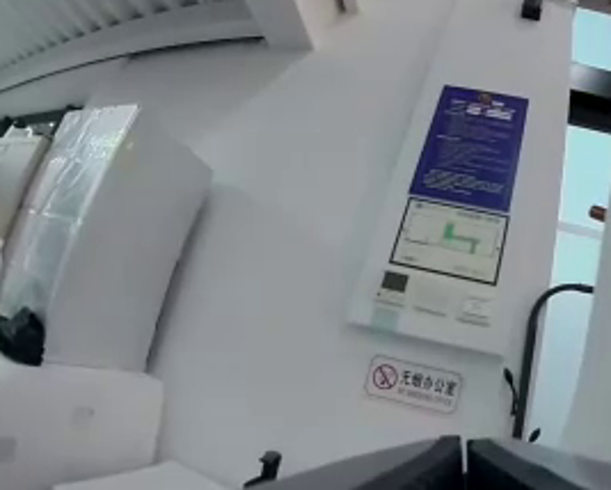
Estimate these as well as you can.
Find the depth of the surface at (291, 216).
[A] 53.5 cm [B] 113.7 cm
B

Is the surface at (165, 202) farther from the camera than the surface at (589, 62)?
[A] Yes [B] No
B

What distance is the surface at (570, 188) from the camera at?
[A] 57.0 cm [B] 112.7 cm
B

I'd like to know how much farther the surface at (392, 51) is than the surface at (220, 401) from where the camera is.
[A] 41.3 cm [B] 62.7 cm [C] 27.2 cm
C

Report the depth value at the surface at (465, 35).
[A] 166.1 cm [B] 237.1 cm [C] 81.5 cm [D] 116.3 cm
D

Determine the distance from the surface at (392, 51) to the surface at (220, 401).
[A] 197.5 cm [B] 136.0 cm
B

